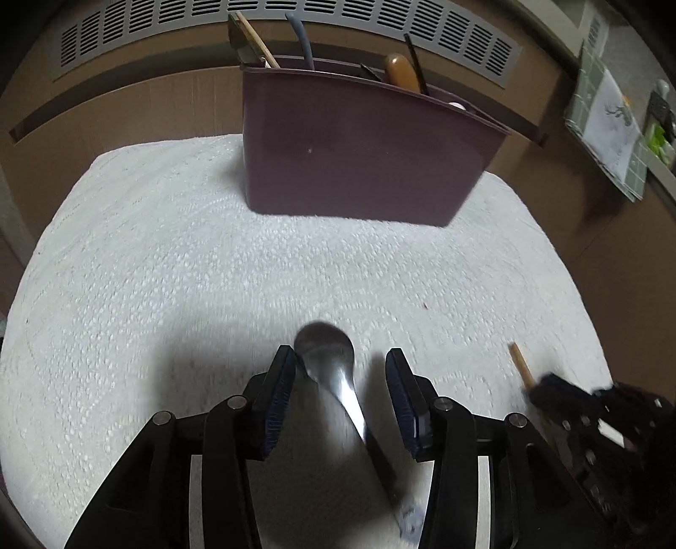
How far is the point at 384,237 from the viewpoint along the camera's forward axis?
7.50 inches

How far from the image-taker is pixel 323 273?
0.160m

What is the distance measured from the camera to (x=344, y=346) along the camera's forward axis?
132 millimetres

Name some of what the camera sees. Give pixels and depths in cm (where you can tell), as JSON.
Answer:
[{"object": "green checked cloth", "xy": [609, 126]}, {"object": "metal spoon", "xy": [327, 344], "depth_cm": 13.1}, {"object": "white lace cloth", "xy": [168, 253]}, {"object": "dark maroon utensil holder", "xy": [363, 152], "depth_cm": 14.8}]

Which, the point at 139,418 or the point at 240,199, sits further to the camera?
the point at 240,199

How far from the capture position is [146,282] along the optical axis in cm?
12.8

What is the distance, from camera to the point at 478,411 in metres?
0.125

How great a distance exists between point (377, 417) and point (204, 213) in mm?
175

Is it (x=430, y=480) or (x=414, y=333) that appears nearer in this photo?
(x=430, y=480)

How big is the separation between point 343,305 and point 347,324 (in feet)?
0.039

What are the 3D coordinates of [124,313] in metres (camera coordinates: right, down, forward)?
(-0.126, 0.016, 0.114)

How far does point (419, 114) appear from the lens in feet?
0.413

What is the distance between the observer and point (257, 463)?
0.092 meters

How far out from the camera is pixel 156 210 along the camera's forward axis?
16.3cm

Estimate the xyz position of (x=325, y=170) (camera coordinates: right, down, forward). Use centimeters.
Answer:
(-0.8, -7.4, 15.7)

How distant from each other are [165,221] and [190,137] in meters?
0.154

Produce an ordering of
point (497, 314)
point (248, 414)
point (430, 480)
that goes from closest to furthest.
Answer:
1. point (248, 414)
2. point (430, 480)
3. point (497, 314)

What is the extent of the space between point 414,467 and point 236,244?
0.548 ft
